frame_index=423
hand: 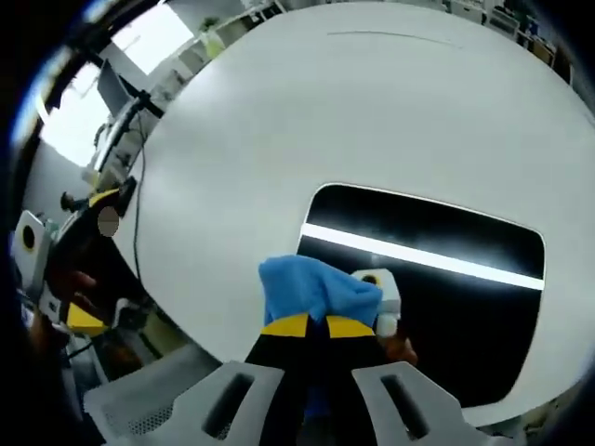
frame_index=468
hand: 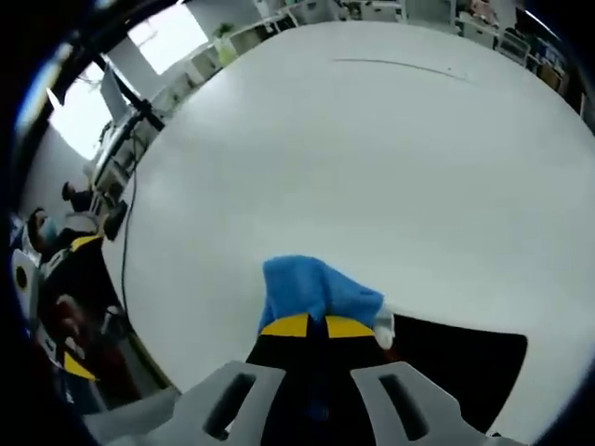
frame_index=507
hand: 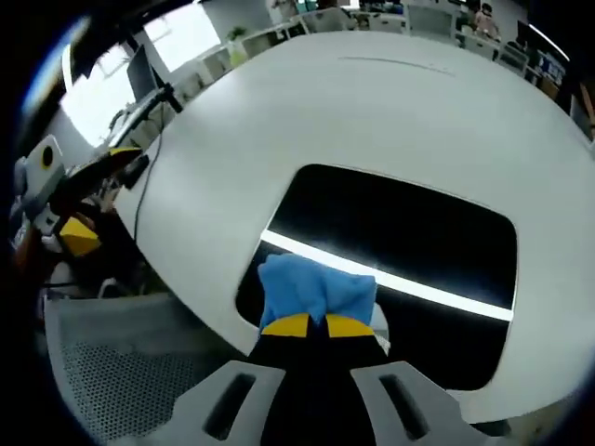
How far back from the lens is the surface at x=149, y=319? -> 13.1 cm
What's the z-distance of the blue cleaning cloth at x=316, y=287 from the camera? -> 11.5 cm
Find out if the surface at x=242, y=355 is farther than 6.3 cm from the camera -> Yep
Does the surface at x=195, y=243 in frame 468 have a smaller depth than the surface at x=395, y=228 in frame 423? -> Nope
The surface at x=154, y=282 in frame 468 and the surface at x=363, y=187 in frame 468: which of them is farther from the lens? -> The surface at x=154, y=282 in frame 468
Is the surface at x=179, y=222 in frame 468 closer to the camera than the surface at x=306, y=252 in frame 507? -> Nope
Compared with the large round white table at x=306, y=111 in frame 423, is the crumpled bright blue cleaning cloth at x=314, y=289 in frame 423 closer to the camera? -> Yep
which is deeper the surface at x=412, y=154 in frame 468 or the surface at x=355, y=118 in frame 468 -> The surface at x=355, y=118 in frame 468
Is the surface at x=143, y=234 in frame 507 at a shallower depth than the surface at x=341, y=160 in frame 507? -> Nope
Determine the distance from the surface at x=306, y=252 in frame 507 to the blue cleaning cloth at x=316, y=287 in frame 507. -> 4.3 cm
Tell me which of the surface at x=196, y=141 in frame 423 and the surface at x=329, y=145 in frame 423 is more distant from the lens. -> The surface at x=196, y=141 in frame 423
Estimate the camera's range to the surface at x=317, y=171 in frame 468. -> 18.0 cm
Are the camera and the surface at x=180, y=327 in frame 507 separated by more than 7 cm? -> Yep
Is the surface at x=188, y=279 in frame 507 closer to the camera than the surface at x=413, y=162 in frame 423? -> Nope
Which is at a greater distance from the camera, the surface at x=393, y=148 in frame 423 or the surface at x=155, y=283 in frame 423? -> The surface at x=155, y=283 in frame 423
